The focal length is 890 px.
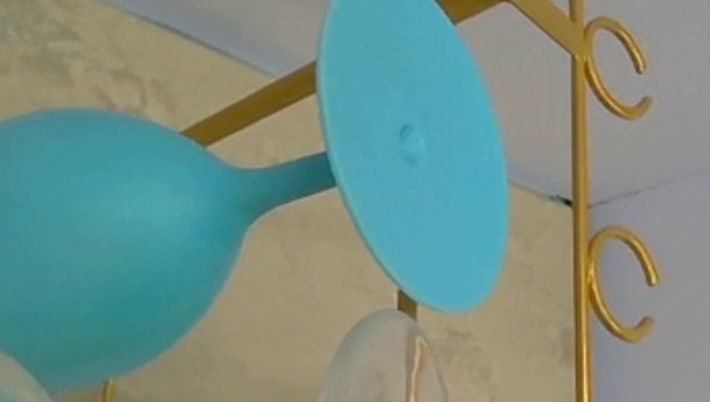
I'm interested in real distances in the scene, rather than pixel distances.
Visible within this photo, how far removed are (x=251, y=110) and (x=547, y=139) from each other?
0.505m

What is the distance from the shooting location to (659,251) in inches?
35.42

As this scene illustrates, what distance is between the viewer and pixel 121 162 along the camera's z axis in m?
0.229

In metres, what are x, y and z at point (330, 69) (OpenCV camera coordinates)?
(-0.005, -0.024, 0.174)

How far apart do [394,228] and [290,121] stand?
0.494 meters

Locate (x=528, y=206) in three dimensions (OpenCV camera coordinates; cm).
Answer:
(17.0, 0.7, 87.2)

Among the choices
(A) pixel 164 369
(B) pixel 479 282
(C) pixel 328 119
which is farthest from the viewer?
(A) pixel 164 369

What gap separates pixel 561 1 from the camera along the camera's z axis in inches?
23.07

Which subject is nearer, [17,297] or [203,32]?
[17,297]

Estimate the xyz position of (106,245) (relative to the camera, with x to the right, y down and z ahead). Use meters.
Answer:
(-0.062, 0.011, 0.222)

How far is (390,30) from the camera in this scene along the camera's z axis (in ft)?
0.638

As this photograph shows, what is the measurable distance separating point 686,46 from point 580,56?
1.350ft

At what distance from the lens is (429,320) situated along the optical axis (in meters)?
0.717

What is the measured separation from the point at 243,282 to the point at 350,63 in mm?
426

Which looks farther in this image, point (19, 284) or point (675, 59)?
point (675, 59)

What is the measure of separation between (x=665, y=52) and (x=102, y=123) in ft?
1.715

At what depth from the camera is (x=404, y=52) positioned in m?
0.198

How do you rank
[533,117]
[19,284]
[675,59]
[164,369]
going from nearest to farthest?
[19,284] < [164,369] < [675,59] < [533,117]

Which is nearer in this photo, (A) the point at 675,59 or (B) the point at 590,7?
(B) the point at 590,7

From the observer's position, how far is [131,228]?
22.2cm

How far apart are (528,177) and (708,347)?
237mm

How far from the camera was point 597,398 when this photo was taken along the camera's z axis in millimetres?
901

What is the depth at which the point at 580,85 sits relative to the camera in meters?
0.285
